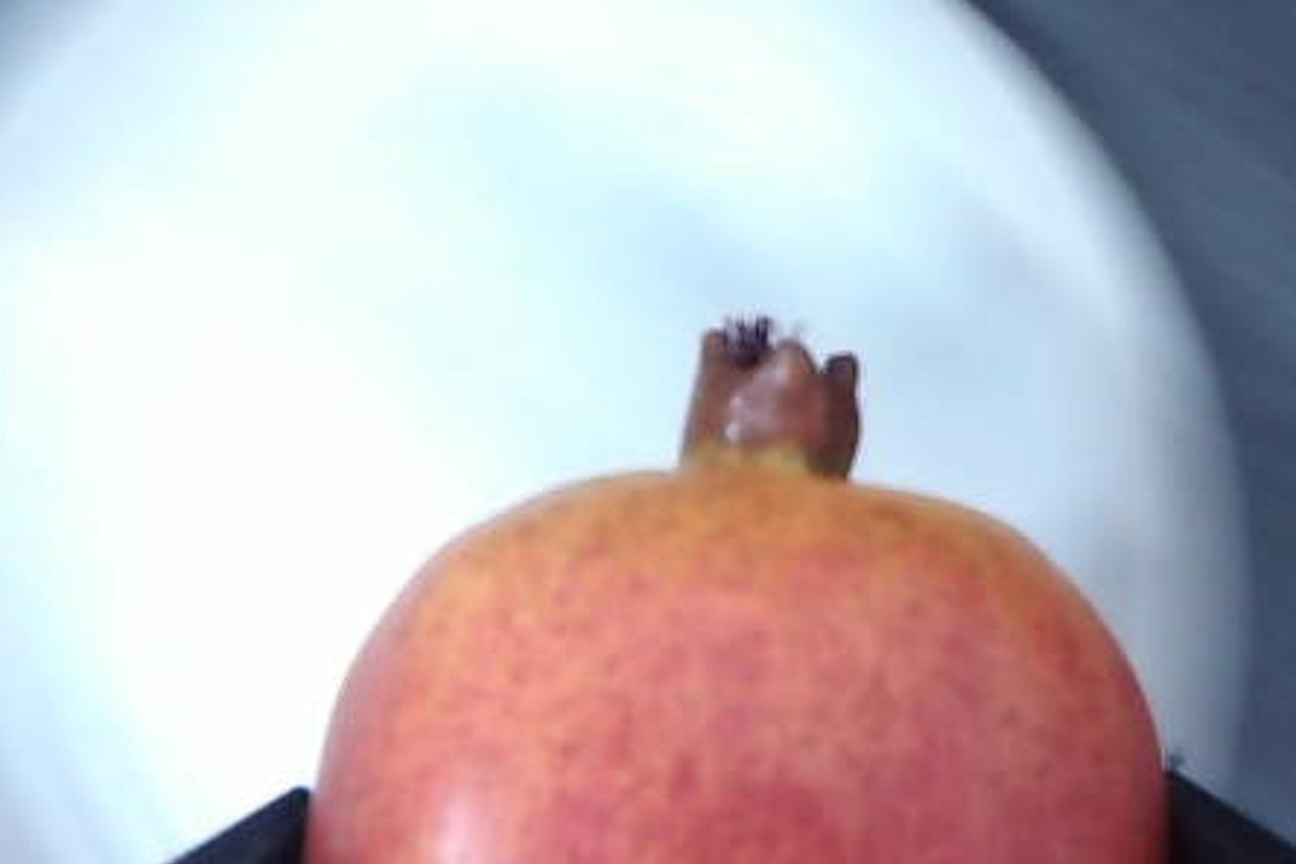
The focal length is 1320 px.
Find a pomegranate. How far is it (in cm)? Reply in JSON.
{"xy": [737, 850], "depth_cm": 8.9}
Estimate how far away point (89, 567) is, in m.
0.23
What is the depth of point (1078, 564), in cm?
19.8
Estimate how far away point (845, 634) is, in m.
0.10
